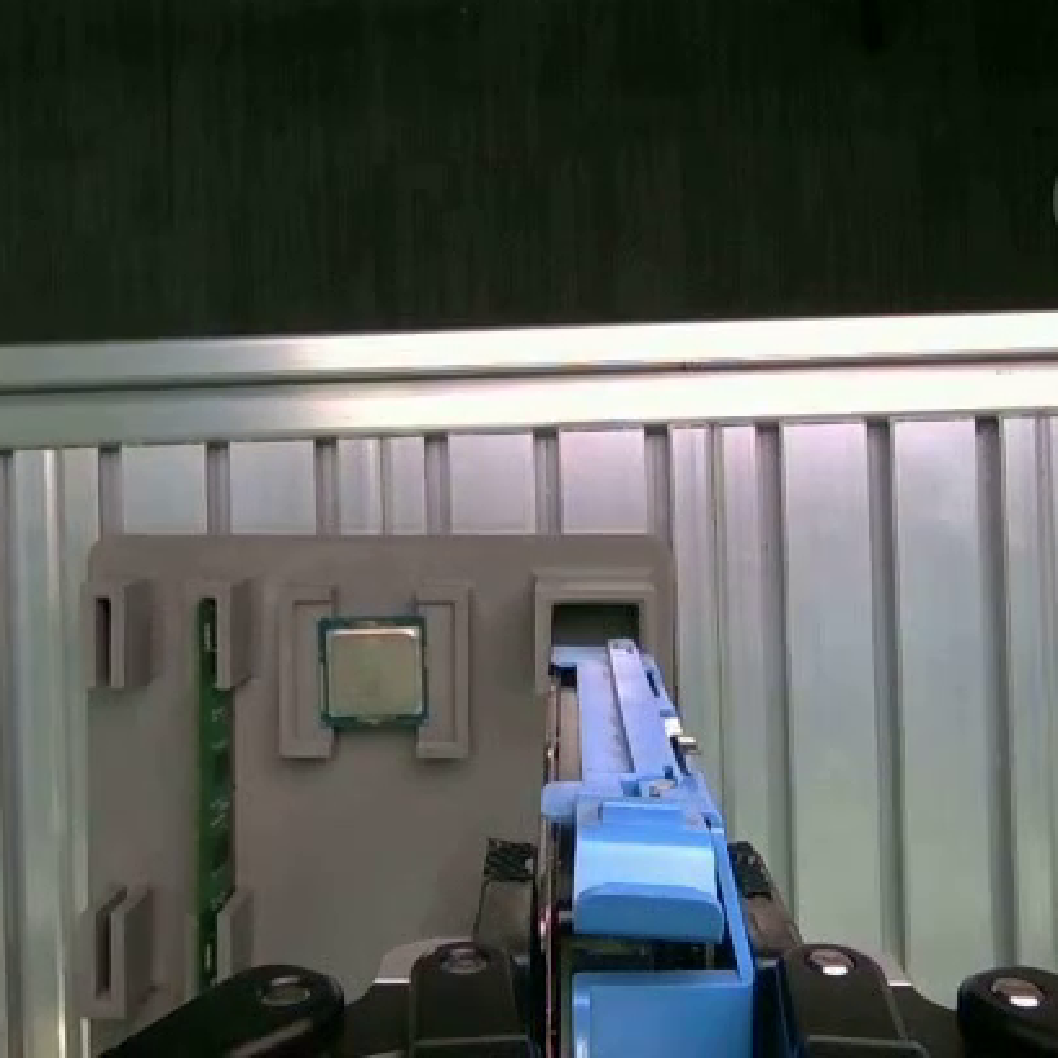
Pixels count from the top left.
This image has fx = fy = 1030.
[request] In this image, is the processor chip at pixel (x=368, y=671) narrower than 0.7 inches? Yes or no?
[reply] No.
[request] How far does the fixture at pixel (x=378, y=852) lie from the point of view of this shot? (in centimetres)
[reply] About 35.7 centimetres.
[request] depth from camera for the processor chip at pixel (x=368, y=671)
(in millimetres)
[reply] About 347 millimetres.
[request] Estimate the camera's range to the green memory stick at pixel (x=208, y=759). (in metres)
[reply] About 0.340 metres.
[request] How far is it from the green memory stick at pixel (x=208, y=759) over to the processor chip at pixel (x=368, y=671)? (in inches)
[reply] About 2.4 inches.
